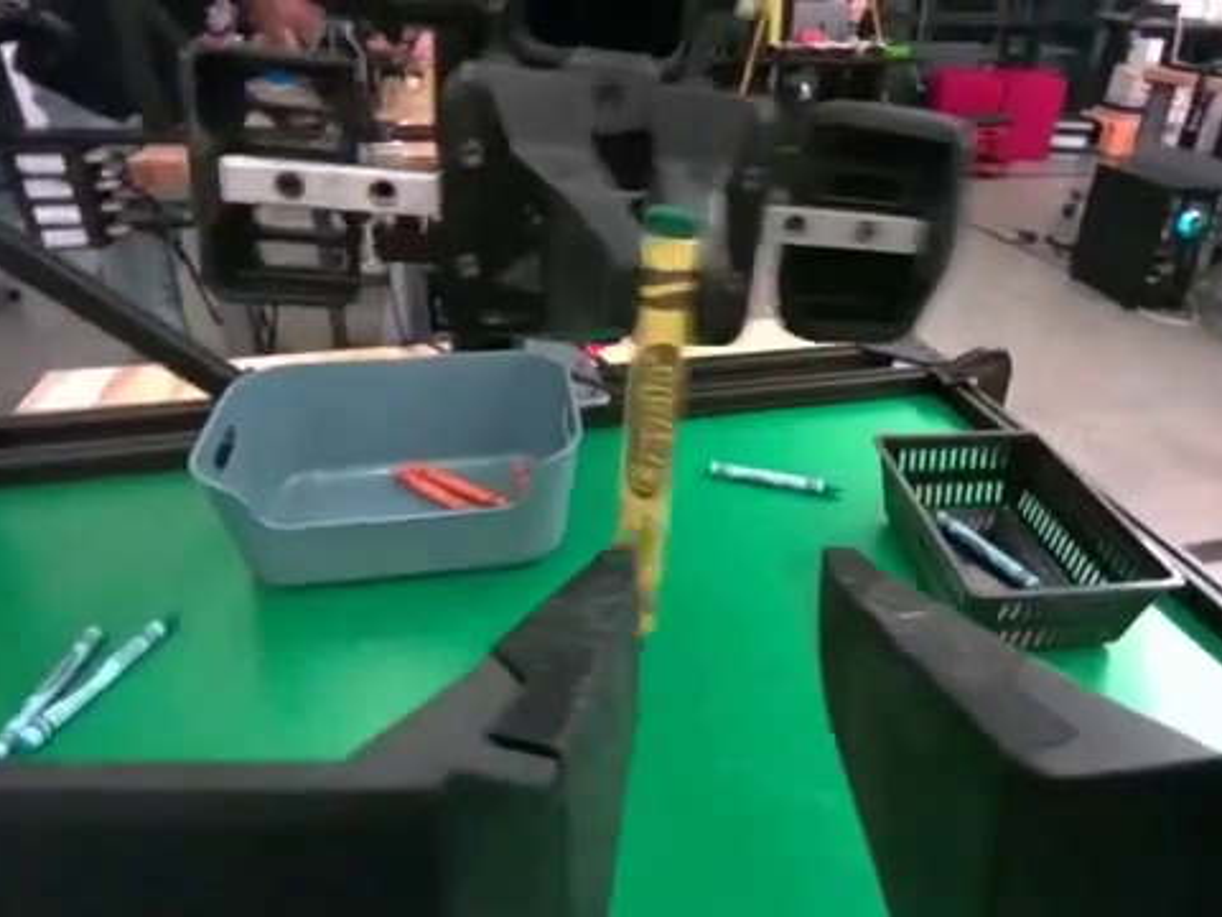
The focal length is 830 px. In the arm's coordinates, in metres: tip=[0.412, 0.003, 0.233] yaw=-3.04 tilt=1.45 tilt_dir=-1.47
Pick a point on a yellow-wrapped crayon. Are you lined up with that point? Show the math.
Yellow-wrapped crayon: pixel (668, 250)
Spot straight below the gripper: below the image
Gap right in the image ≈ -0.011 m
Gap up in the image ≈ 0.038 m
Image right, in the arm's axes = (cos(yaw), sin(yaw)) = (cos(-3.04), sin(-3.04)) = (-0.995, -0.101)
Image up, in the arm's axes = (-sin(yaw), cos(yaw)) = (0.101, -0.995)
Move = gap right * image right + gap up * image up = -0.011 * (-0.995, -0.101) + 0.038 * (0.101, -0.995) = (0.015, -0.037) m
Goal = tip + move = (0.412, 0.003) + (0.015, -0.037) = (0.427, -0.034) m
Distance to move = sqrt(0.015^2 + (-0.037)^2) = 0.040 m
Lined up (within 0.02 m)? 0.040 >= 0.02, so no
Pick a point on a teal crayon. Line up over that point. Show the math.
Teal crayon: pixel (80, 650)
Spot straight below the gripper: below the image
Gap right in the image ≈ -0.298 m
Gap up in the image ≈ 0.225 m
Image right, in the arm's axes = (cos(yaw), sin(yaw)) = (cos(-3.04), sin(-3.04)) = (-0.995, -0.101)
Image up, in the arm's axes = (-sin(yaw), cos(yaw)) = (0.101, -0.995)
Move = gap right * image right + gap up * image up = -0.298 * (-0.995, -0.101) + 0.225 * (0.101, -0.995) = (0.319, -0.194) m
Goal = tip + move = (0.412, 0.003) + (0.319, -0.194) = (0.731, -0.191) m
Distance to move = sqrt(0.319^2 + (-0.194)^2) = 0.373 m
Lined up before moving (within 0.02 m)? 0.373 >= 0.02, so no
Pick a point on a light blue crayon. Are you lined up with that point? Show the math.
Light blue crayon: pixel (42, 727)
Spot straight below the gripper: below the image
Gap right in the image ≈ -0.285 m
Gap up in the image ≈ 0.178 m
Image right, in the arm's axes = (cos(yaw), sin(yaw)) = (cos(-3.04), sin(-3.04)) = (-0.995, -0.101)
Image up, in the arm's axes = (-sin(yaw), cos(yaw)) = (0.101, -0.995)
Move = gap right * image right + gap up * image up = -0.285 * (-0.995, -0.101) + 0.178 * (0.101, -0.995) = (0.302, -0.148) m
Goal = tip + move = (0.412, 0.003) + (0.302, -0.148) = (0.714, -0.145) m
Distance to move = sqrt(0.302^2 + (-0.148)^2) = 0.336 m
Lined up (within 0.02 m)? 0.336 >= 0.02, so no
